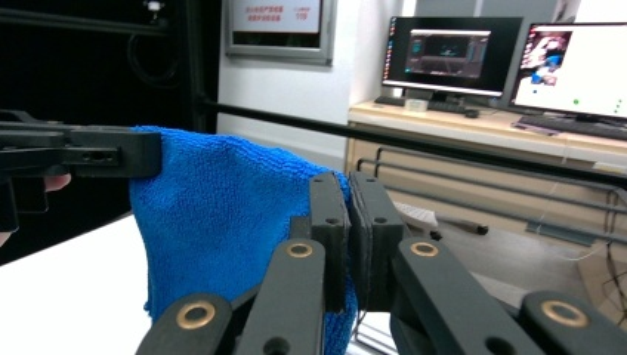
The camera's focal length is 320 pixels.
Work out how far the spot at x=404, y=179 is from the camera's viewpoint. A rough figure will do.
151 cm
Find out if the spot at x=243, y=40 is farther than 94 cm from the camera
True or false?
true
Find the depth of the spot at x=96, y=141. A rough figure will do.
16 cm
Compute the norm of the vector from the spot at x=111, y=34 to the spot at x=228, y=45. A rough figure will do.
56 cm
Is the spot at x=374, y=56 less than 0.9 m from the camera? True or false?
false
